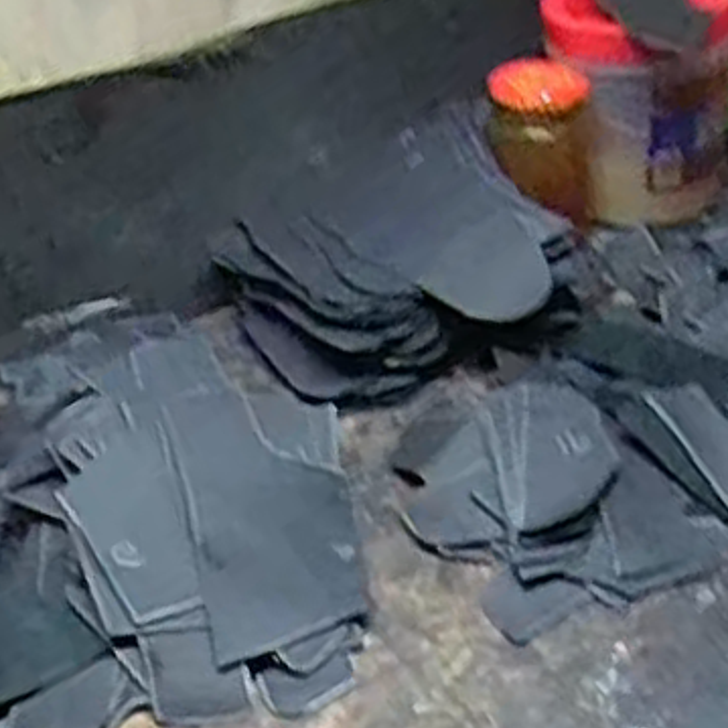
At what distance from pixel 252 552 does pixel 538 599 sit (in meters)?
0.128

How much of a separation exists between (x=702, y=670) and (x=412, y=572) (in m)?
0.141

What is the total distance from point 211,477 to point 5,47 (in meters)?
0.314

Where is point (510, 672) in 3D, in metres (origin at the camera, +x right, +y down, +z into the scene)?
(0.062, 0.130, 0.529)

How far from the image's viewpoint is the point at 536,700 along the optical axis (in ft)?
1.684

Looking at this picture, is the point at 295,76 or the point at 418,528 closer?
the point at 418,528

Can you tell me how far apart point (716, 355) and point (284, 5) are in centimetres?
34.7

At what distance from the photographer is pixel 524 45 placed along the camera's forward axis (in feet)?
2.625

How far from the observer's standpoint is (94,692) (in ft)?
1.750

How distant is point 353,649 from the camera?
548 millimetres

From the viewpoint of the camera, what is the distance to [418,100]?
82.7cm

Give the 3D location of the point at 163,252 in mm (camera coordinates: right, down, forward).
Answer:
(-126, -70, 806)

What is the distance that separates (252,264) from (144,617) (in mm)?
274

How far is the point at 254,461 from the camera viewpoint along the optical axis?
1.903ft

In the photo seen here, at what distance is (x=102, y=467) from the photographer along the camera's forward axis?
1.893 ft

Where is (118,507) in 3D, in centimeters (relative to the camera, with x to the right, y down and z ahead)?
(-10.7, 6.3, 55.8)

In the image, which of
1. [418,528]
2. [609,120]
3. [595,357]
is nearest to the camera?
[418,528]

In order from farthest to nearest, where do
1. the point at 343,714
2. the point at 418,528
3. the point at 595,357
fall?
the point at 595,357, the point at 418,528, the point at 343,714

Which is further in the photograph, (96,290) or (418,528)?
(96,290)

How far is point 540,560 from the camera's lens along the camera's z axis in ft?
1.848

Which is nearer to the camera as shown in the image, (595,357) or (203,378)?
(203,378)

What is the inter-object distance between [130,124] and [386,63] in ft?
0.557

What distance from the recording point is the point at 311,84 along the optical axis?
0.817 m
